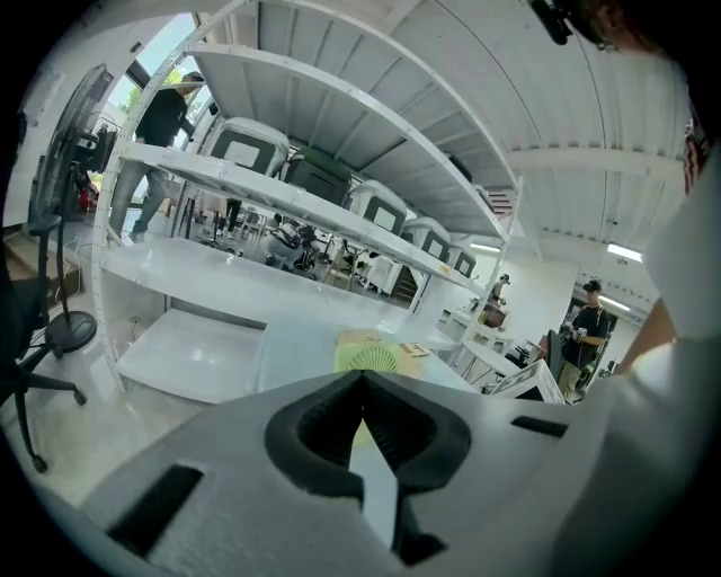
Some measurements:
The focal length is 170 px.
Depth of the spot at (x=407, y=195) from the viewer?
111.9 centimetres
is there a fan here
Yes
